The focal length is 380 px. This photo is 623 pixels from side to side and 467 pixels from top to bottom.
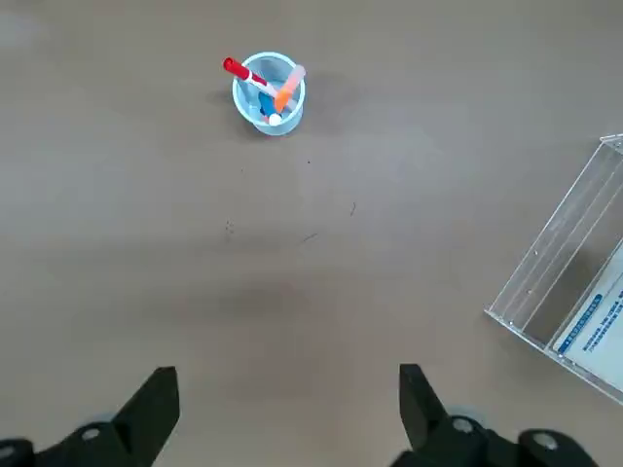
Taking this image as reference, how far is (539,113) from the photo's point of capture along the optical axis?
55.5 centimetres

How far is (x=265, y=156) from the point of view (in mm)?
571

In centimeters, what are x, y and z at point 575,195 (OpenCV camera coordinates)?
(39.8, -6.1, 56.6)

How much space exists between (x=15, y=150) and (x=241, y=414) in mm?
550

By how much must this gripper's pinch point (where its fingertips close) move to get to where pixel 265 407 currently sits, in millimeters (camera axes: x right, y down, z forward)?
(-69, 227, 459)

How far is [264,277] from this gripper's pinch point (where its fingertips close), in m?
0.441

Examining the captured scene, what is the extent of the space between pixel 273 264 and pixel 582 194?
48.3cm

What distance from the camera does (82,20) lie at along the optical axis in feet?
1.823

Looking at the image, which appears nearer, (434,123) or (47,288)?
(434,123)

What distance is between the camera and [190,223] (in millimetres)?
584

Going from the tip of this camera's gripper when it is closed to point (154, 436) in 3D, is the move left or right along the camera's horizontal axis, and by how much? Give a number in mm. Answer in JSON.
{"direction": "left", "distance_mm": 43}

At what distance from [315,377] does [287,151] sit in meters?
0.362

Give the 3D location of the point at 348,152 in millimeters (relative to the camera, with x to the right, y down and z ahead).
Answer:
(54, -125, 568)

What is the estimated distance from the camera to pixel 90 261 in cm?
59.4

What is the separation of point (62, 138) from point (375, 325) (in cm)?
56.5

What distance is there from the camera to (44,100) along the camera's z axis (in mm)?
569

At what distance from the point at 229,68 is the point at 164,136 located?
0.623 ft

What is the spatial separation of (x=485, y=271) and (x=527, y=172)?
162mm

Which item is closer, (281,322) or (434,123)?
(434,123)

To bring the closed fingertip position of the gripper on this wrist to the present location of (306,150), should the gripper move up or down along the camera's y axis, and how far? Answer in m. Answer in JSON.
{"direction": "up", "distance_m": 0.183}

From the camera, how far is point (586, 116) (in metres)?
0.554

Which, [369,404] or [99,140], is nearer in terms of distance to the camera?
[99,140]

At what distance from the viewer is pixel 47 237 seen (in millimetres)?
591

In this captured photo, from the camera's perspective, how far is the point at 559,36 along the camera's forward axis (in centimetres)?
54.3

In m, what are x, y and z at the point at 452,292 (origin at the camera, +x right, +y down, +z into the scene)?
(0.218, 0.089, 0.587)
